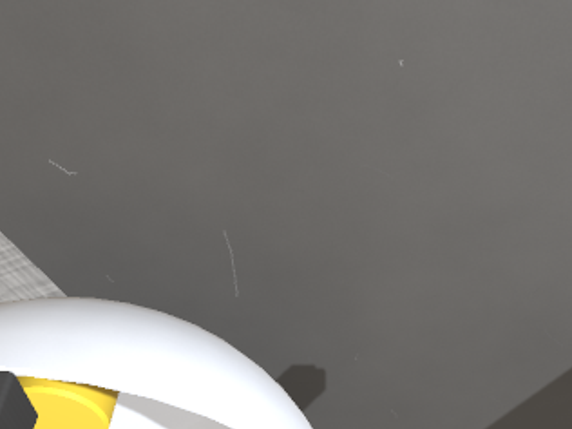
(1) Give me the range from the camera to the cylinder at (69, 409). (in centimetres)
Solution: 20.6
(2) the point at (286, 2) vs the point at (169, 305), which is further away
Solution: point at (169, 305)
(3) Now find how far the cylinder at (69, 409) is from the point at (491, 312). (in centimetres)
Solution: 13.7
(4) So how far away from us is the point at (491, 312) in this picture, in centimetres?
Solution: 20.8
